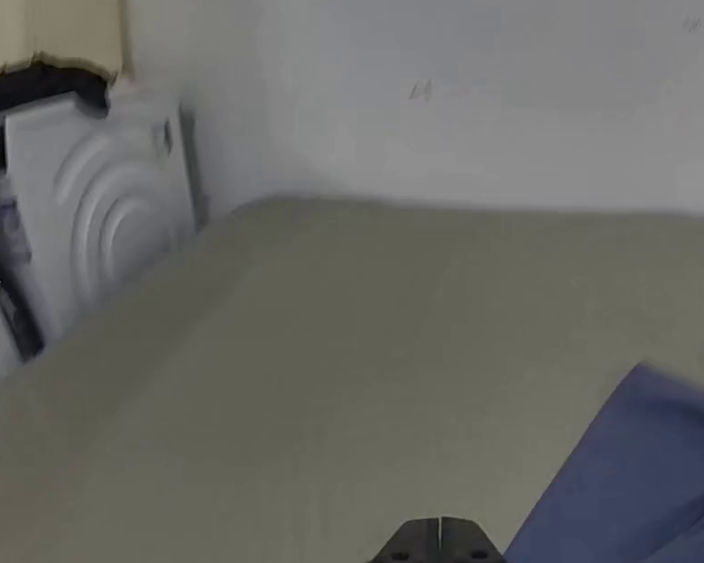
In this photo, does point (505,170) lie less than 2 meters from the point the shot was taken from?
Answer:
yes
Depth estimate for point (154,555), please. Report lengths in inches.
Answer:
It's 13.8 inches away.
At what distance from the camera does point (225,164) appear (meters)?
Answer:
About 1.380 meters.
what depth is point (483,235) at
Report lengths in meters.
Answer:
I'd estimate 0.928 meters.
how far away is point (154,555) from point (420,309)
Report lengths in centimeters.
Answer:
Around 44.5 centimeters, point to point.
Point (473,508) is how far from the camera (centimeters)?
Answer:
Somewhere near 36.3 centimeters.
